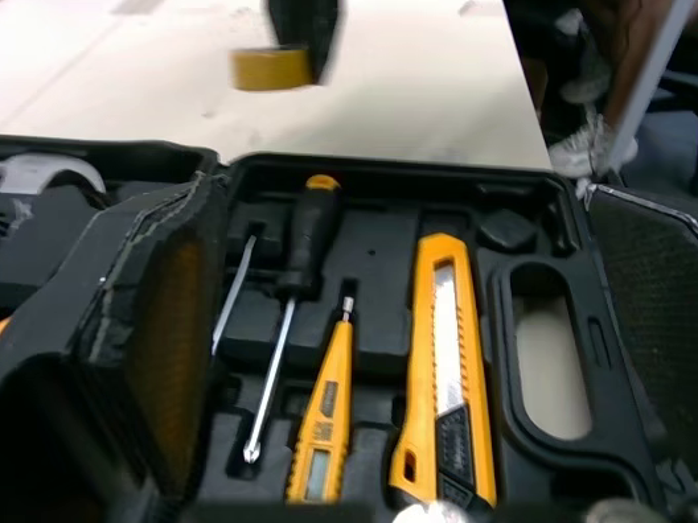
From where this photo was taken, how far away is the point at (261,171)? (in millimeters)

294 millimeters

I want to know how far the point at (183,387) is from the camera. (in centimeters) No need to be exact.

7 centimeters

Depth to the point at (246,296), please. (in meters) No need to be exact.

0.24 meters

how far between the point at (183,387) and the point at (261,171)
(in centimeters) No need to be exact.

23 centimeters

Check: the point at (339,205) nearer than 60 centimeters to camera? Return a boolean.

True

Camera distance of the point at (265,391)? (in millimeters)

210 millimeters

